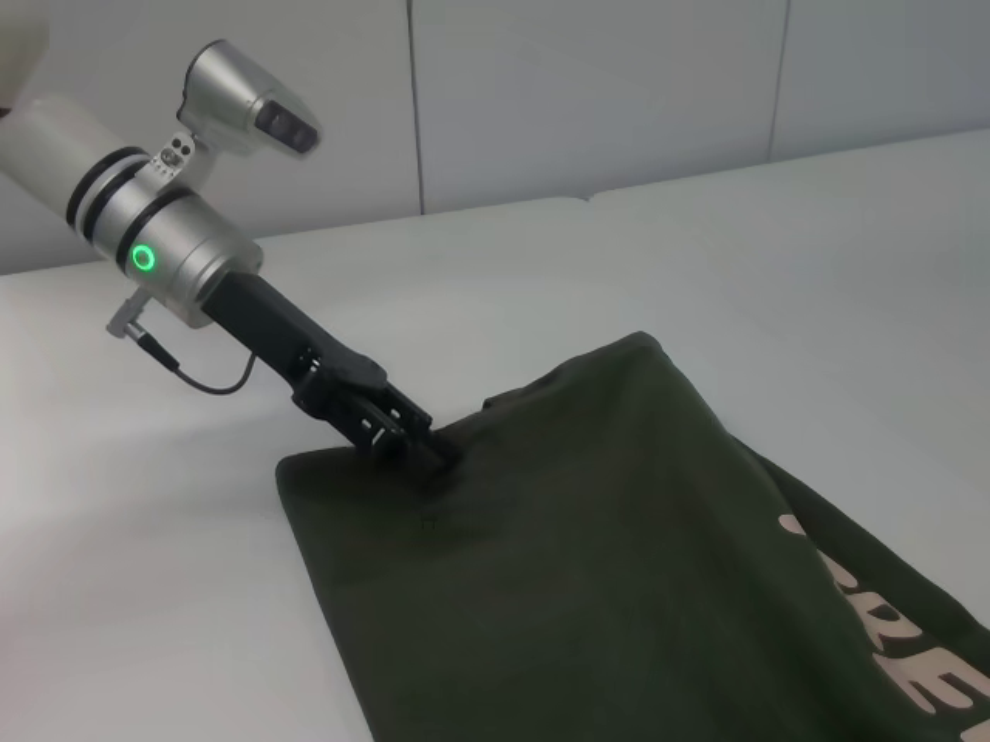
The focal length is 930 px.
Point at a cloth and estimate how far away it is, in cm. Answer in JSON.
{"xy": [613, 578], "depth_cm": 45.6}
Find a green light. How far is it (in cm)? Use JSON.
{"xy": [143, 255], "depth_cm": 49.2}
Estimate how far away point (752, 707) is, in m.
0.39
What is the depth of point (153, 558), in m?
0.48
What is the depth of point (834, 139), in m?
1.03
